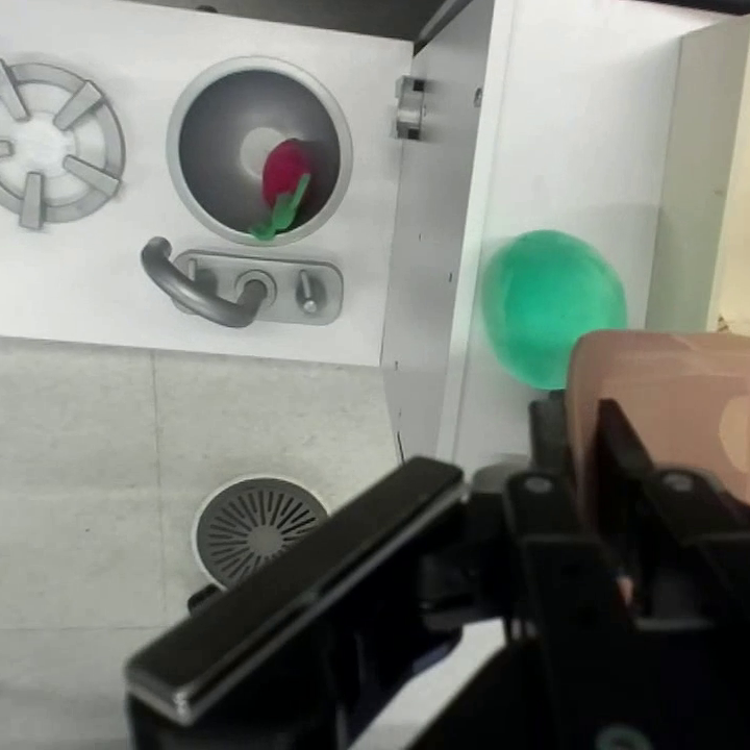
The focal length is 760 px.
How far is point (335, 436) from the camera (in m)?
1.27
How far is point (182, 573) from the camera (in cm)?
133.2
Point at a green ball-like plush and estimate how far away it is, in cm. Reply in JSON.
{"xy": [552, 290], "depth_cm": 30.2}
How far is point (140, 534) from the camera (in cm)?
130.1
